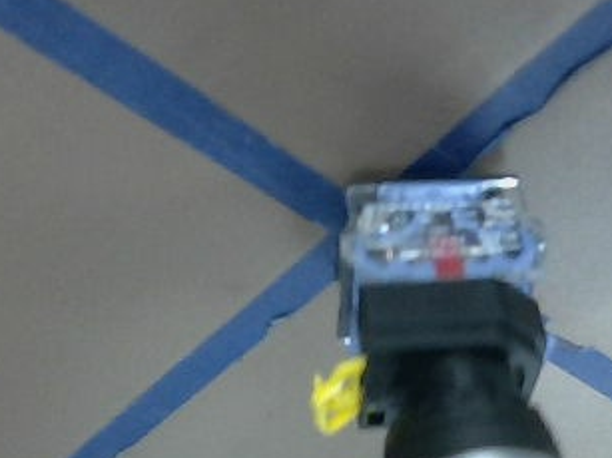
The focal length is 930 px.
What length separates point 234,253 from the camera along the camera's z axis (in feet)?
0.608

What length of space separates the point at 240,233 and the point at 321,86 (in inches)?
1.43

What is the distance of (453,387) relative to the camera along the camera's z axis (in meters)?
0.137

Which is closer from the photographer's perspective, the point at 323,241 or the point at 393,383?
the point at 393,383

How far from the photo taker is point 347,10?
0.496ft

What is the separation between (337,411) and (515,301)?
0.035 m

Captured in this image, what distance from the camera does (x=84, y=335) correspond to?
0.650ft

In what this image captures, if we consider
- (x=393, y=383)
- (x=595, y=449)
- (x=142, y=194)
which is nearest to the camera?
(x=393, y=383)

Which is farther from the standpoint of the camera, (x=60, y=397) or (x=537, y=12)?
(x=60, y=397)

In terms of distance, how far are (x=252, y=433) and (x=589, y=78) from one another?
0.118 m

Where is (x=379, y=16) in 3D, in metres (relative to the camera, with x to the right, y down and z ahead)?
(0.012, -0.034, 0.152)

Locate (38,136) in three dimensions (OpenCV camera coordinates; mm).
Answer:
(-44, -15, 163)

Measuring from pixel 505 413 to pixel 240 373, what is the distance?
9.1cm

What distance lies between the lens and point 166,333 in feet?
0.655

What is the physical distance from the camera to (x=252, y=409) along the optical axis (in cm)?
22.0

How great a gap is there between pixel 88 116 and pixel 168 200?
0.022m

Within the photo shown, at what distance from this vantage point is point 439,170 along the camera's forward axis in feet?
0.573

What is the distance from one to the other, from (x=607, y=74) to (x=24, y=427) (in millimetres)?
148

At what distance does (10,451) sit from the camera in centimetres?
22.3

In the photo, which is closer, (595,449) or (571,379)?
(571,379)

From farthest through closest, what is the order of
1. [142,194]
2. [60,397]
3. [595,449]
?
[595,449] → [60,397] → [142,194]

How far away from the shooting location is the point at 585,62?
16.0cm

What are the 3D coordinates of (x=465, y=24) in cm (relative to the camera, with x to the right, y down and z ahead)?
(2.6, -3.3, 15.4)
